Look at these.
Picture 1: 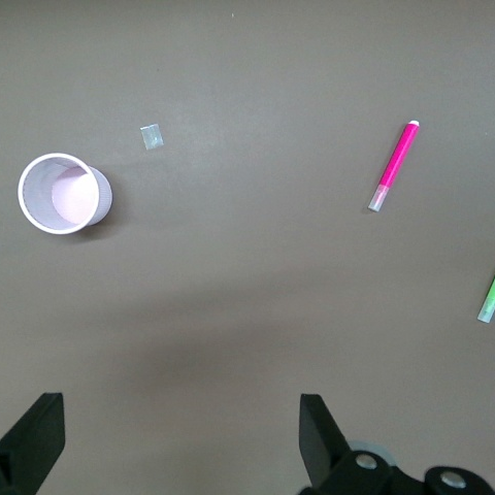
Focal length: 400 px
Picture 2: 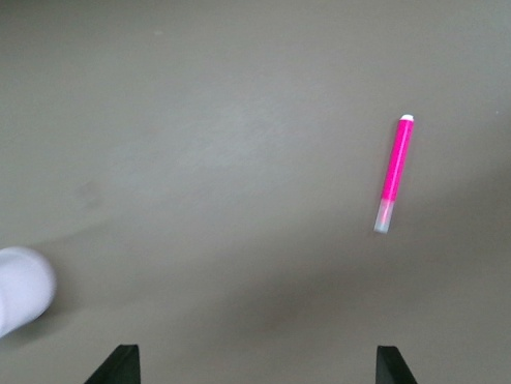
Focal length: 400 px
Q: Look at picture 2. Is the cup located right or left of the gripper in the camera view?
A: left
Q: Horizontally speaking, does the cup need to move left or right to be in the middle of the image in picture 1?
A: right
